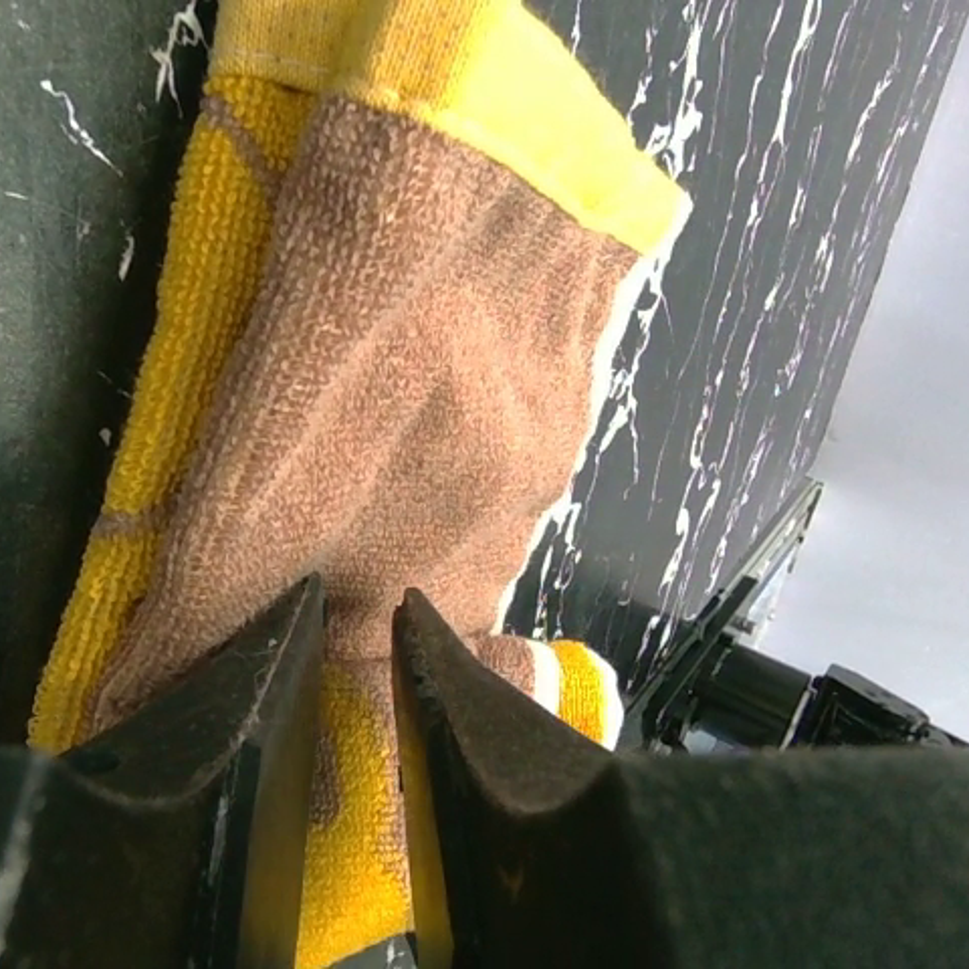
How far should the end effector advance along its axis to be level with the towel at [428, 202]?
10 millimetres
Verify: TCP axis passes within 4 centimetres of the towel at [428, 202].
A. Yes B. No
B
